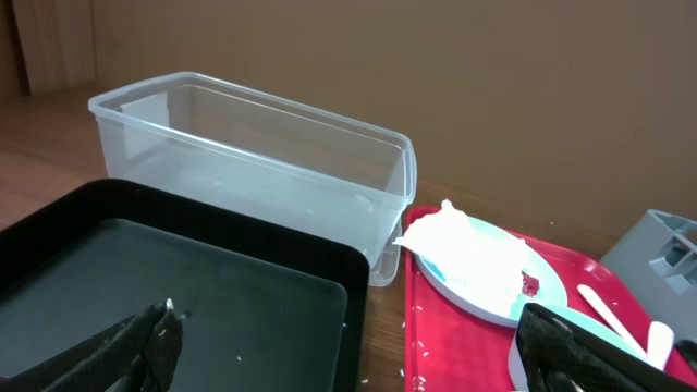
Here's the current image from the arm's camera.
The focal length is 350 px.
How far from the camera would you say the brown wall near (437, 65) is? Answer: 0.539 m
Pick the nearer of the surface at (41, 305) and the surface at (564, 31). Answer: the surface at (41, 305)
Please tell me the depth of the surface at (180, 125) as seen from the camera. Answer: 0.467 m
Where along the depth axis is the surface at (32, 64), counting from the camera? Answer: 0.515 m
How far does the brown wall near (437, 65) sit from the surface at (32, 64)? Answer: 0.601 m
Camera-to-surface at (412, 38) range? Answer: 0.526 m
